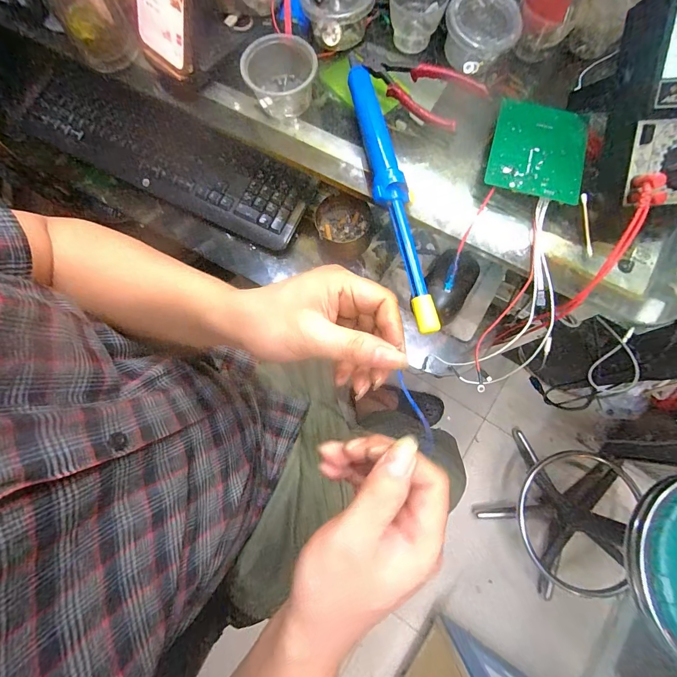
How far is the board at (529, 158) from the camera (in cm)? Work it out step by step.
Edges: (490, 144), (585, 166)
Physical size across the line of sight ~ 10.0 cm
Size in pixels = sqrt((585 - 490)**2 + (166 - 144)**2) = 98 px
Focal length ~ 350 px
Depth = focal length * physical size / size in pixels = 350 * 10.0 / 98 = 35.7 cm
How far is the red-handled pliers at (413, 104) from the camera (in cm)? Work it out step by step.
Edges: (362, 64), (488, 94)
Physical size across the line of sight ~ 14.3 cm
Size in pixels = sqrt((488 - 362)**2 + (94 - 64)**2) = 130 px
Depth = focal length * physical size / size in pixels = 350 * 14.3 / 130 = 38.5 cm
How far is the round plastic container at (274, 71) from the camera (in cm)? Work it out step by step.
Edges: (278, 33), (278, 119)
Physical size across the line of sight ~ 9.3 cm
Size in pixels = 119 - 33 = 86 px
Depth = focal length * physical size / size in pixels = 350 * 9.3 / 86 = 37.8 cm
